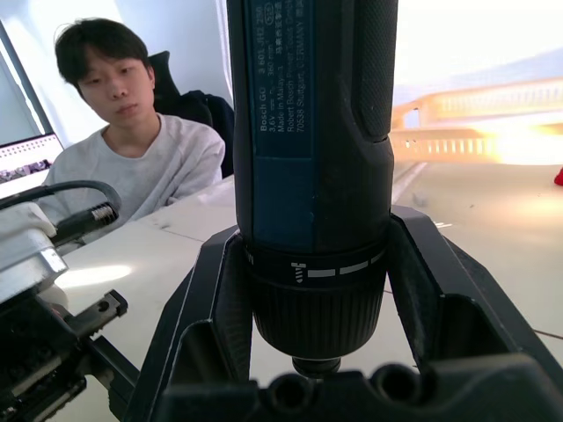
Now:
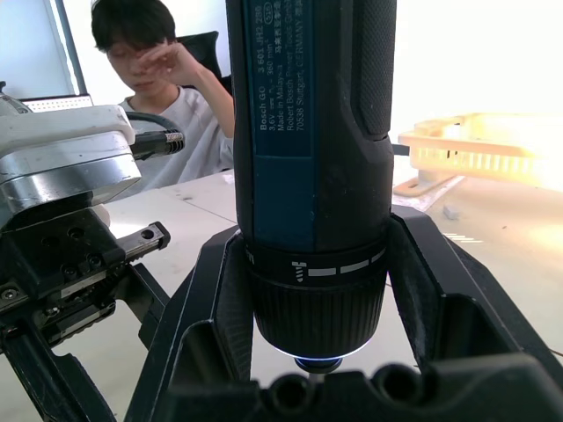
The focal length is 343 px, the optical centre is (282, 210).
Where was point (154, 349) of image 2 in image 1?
on the gripper
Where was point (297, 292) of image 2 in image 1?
on the gripper
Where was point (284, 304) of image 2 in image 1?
on the gripper
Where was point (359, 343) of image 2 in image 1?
on the gripper
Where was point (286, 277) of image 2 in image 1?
on the gripper
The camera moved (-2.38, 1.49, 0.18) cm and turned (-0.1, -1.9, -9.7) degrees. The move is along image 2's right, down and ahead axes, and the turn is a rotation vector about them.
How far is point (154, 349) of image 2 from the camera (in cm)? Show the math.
Same point in image 1: it moves with the camera, so can't triangulate
Depth ≈ 5.9 cm
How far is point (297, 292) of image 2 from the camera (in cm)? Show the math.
Same point in image 1: it moves with the camera, so can't triangulate
Depth ≈ 7.8 cm
